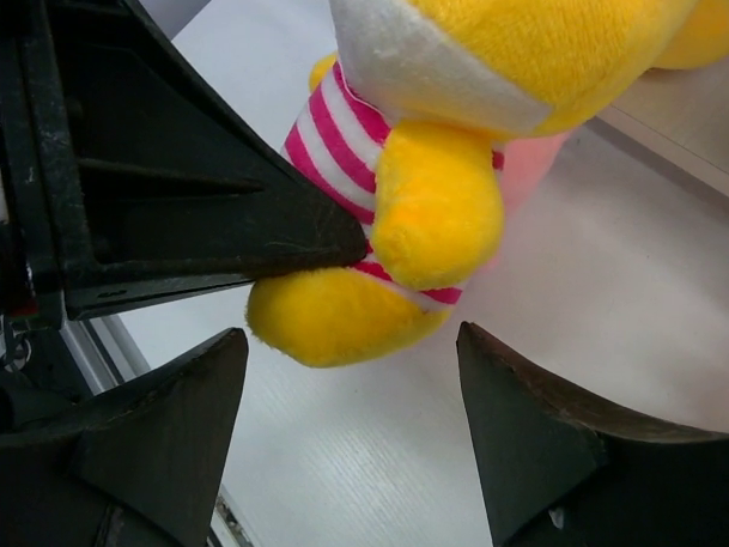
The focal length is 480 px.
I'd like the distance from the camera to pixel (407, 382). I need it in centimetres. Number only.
30.5
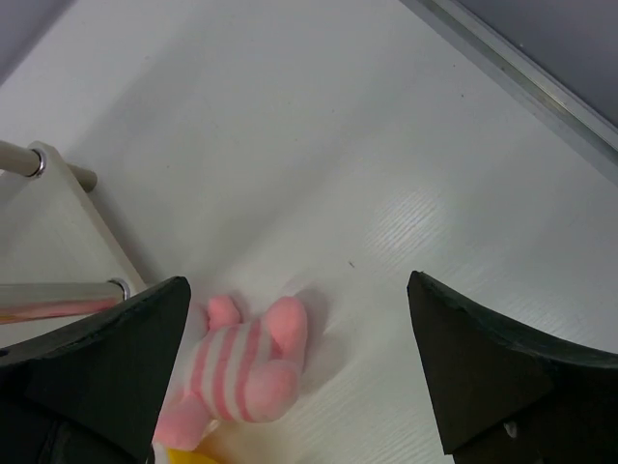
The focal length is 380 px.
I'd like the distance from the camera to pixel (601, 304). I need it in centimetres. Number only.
28.8
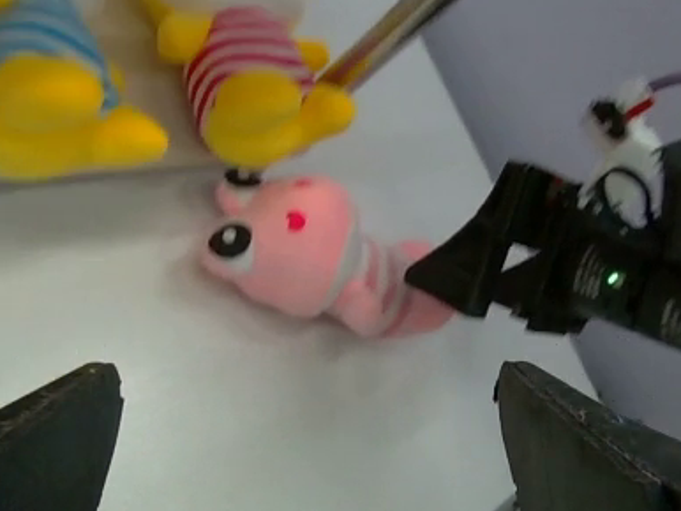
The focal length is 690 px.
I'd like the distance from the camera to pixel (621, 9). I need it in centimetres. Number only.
75.6
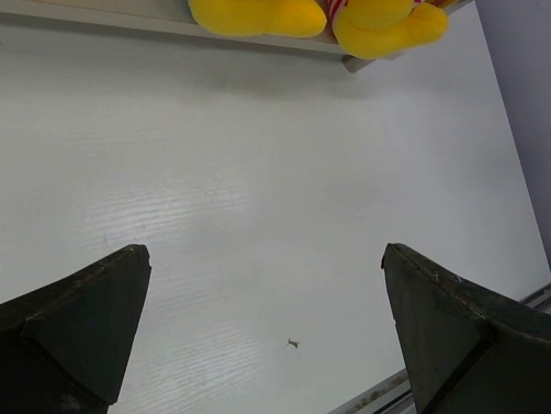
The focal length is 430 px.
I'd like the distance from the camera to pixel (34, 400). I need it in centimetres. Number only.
8.3
